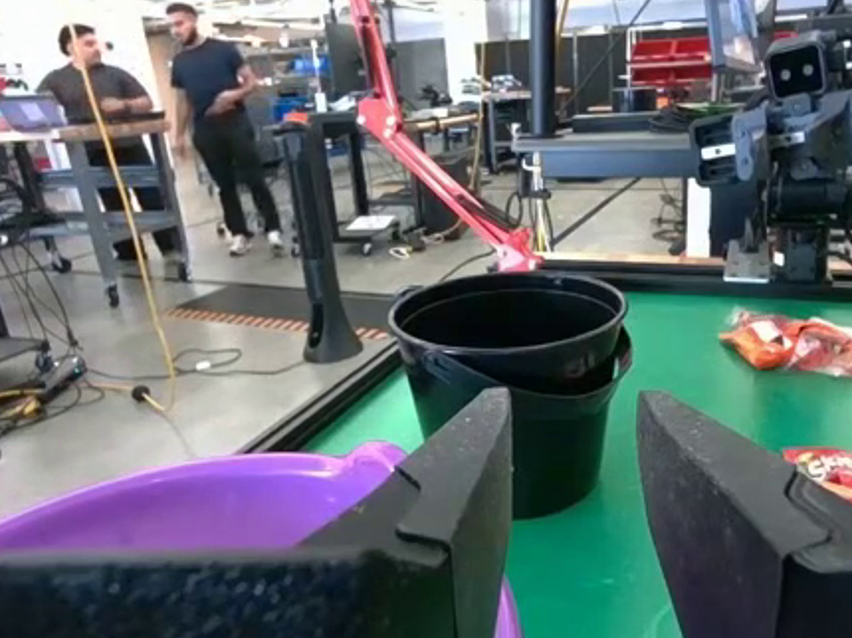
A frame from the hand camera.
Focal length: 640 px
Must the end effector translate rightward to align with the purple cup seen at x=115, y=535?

no

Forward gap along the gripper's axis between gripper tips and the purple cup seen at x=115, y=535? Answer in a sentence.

The forward distance from the fingertips along the gripper's pointing direction to the purple cup seen at x=115, y=535 is 6.0 cm.

